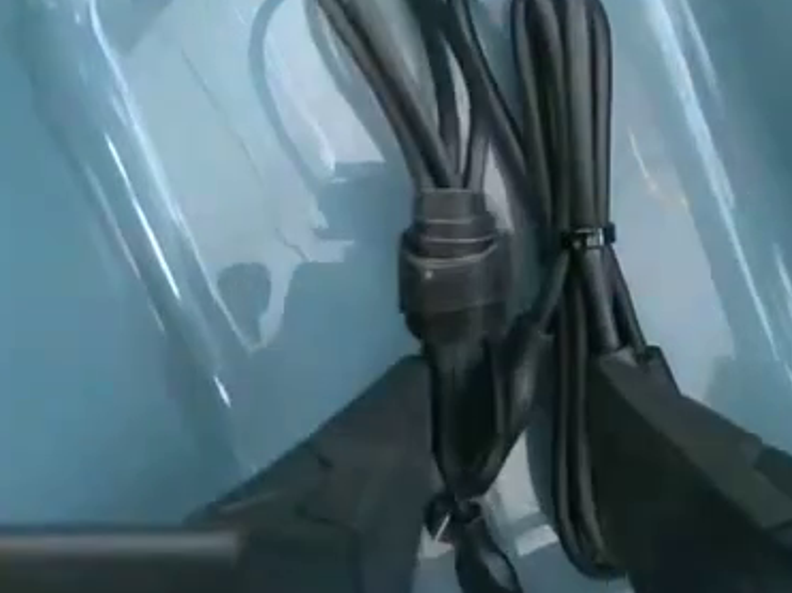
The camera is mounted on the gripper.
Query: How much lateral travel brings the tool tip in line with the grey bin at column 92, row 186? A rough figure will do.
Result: About 8 centimeters left, I think.
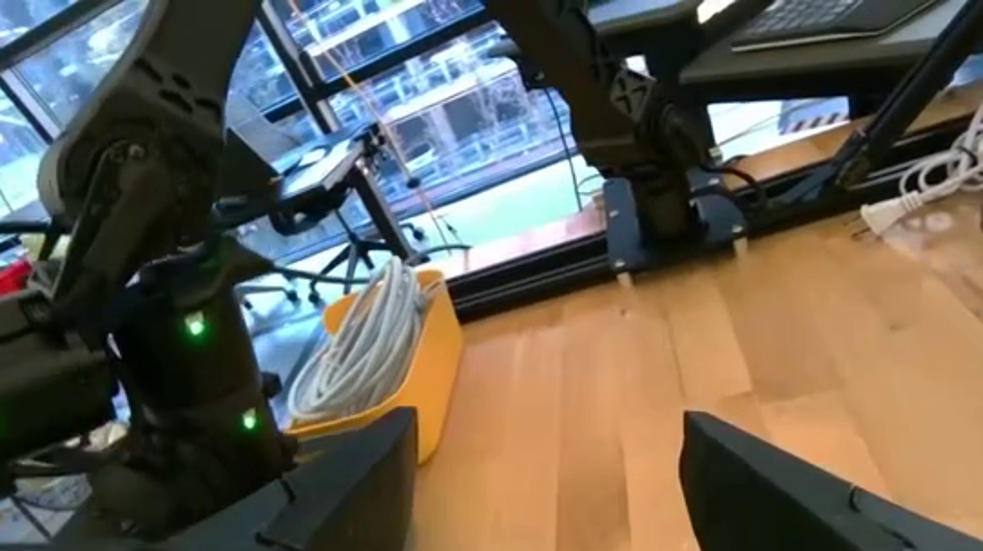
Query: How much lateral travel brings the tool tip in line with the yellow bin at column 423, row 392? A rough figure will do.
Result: About 7 centimeters left, I think.
